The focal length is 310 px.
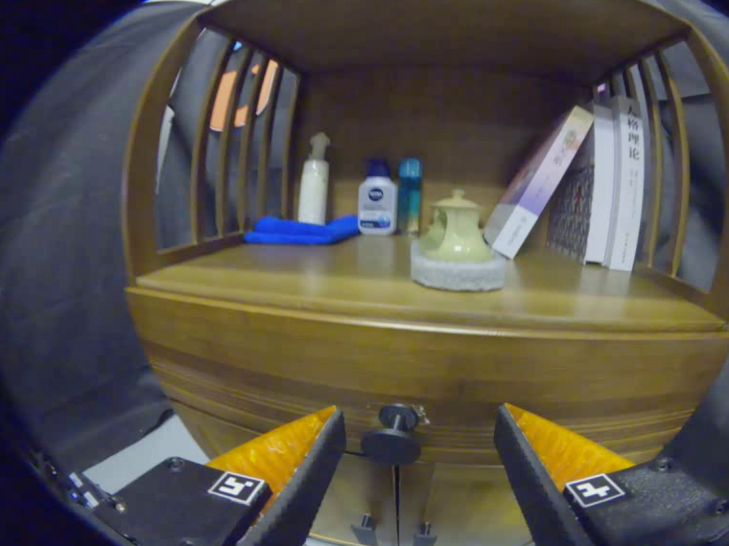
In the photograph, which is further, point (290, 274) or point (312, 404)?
point (290, 274)

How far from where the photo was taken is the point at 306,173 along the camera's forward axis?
0.493m

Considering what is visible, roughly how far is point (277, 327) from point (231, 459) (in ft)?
0.365

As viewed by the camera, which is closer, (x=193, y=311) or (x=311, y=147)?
(x=193, y=311)

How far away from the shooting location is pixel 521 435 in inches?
3.88

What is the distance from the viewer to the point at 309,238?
0.401 metres

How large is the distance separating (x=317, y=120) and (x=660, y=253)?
0.586 metres

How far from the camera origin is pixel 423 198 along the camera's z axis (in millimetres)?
494

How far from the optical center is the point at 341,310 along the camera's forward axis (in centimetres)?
18.8

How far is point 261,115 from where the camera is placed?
422 millimetres

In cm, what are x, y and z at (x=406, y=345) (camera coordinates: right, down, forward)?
(2.3, 4.7, 17.0)

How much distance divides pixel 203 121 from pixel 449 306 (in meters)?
0.372

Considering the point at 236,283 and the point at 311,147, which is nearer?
the point at 236,283

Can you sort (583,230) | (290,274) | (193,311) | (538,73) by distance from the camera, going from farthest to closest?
(538,73) > (583,230) > (290,274) > (193,311)

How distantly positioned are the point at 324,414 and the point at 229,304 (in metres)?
0.119

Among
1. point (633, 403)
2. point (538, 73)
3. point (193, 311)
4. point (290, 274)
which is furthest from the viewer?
point (538, 73)

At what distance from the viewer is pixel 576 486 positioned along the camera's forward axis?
0.052m

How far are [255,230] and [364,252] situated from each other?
18.2 centimetres

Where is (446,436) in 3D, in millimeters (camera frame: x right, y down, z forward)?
(50, 127, 176)

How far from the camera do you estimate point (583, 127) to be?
25.5 cm

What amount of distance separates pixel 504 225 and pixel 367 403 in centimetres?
26.2

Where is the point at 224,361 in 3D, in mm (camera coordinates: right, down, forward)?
(-113, 76, 215)

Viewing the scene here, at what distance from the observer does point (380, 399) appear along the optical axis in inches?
7.16
